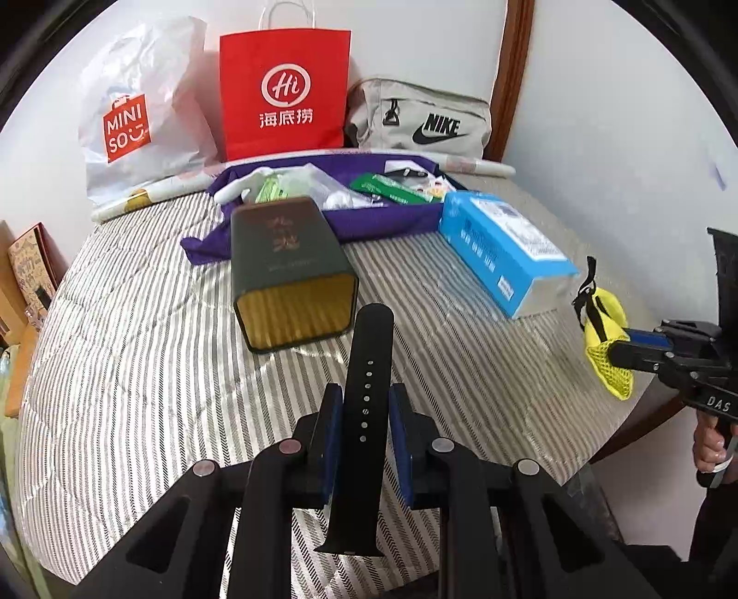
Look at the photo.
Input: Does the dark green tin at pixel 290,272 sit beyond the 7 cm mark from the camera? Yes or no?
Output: Yes
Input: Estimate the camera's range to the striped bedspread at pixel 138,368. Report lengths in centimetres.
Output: About 17.3 cm
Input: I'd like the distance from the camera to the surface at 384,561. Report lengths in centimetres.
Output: About 11.6 cm
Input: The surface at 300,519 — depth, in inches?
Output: About 5.1 in
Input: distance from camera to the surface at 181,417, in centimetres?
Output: About 15.7 cm
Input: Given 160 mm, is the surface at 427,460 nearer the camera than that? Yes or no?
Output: Yes
